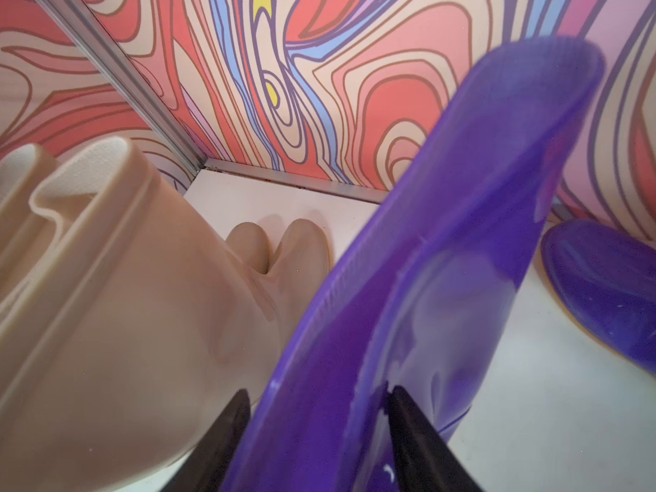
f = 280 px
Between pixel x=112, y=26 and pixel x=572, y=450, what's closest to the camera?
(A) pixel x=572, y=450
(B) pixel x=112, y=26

A

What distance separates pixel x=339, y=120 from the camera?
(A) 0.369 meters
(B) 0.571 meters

A

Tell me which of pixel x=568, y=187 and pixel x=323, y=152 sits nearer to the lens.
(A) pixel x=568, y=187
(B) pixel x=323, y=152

A

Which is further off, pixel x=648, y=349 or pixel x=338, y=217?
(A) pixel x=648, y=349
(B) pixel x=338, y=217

B

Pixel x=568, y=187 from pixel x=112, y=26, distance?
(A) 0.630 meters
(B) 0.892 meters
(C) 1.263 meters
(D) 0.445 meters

A

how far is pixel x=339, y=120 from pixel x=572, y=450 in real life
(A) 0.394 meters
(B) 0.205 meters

A

